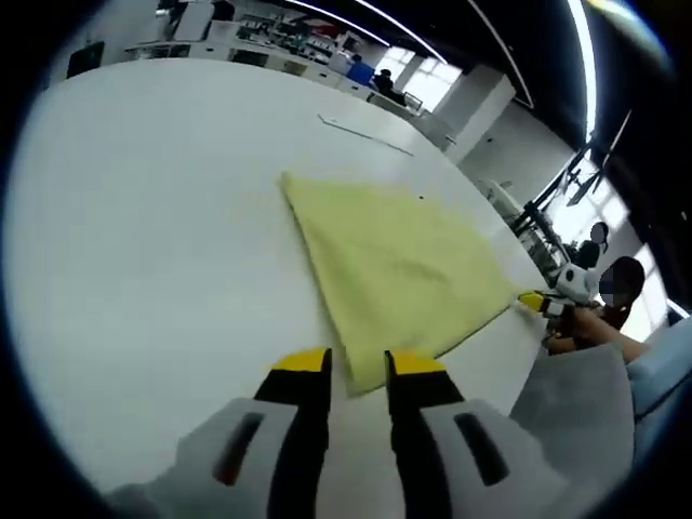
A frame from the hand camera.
Of the point at <383, 88> and the point at <473, 288>, the shallower in depth is the point at <473, 288>.
Of the two, the point at <362, 67> and the point at <495, 158>, the one nearest the camera is the point at <362, 67>.
Between the point at <362, 67> and the point at <456, 93>, the distance is 2.70m.
From the camera, the point at <520, 188> is more distant than the point at <235, 187> by 3.48m.
The 3D distance between the point at <473, 288> and the point at <495, 158> comes to 5.14m.
Looking through the camera, the point at <456, 93> is about 3.46m away.
Measured in 3D, the distance from the point at <235, 187> to the point at <520, 188> is 5.09m.
